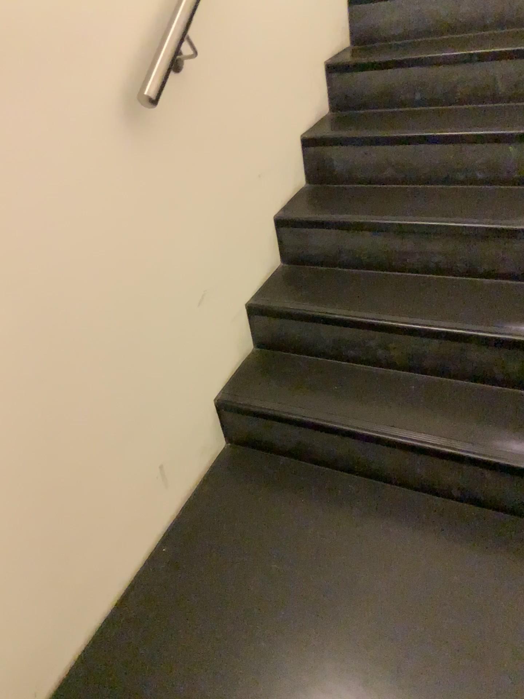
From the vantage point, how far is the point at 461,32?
2031 millimetres

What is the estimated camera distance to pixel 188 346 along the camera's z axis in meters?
1.55

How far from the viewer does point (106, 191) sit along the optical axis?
1.20 m

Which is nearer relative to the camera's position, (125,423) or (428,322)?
(125,423)

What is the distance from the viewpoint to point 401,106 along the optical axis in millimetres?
1985

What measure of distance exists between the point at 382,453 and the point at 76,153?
3.35 ft

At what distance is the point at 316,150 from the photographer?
196cm

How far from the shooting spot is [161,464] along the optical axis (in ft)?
4.96

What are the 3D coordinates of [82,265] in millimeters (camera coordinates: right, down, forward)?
(-360, -155, 1163)

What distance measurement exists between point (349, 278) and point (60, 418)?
101 centimetres

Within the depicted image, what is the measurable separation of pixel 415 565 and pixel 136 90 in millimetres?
1231

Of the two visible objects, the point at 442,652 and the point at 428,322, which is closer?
the point at 442,652

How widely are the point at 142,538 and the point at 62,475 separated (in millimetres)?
369

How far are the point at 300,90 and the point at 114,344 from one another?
1.16 m

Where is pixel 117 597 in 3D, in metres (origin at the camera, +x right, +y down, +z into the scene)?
(-0.35, 0.62, 1.40)

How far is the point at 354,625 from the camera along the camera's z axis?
1.26 meters

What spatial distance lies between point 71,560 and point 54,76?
97 cm

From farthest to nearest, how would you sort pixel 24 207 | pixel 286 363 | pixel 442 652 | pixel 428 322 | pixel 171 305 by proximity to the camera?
pixel 286 363
pixel 428 322
pixel 171 305
pixel 442 652
pixel 24 207

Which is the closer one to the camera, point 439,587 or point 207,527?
point 439,587

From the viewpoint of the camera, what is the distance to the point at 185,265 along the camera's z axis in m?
1.49

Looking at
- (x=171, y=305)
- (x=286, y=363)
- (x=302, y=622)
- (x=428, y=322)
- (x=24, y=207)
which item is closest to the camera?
(x=24, y=207)

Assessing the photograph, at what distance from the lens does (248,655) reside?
1.25m

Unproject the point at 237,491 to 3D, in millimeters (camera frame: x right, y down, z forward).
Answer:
(-66, 421, 1631)
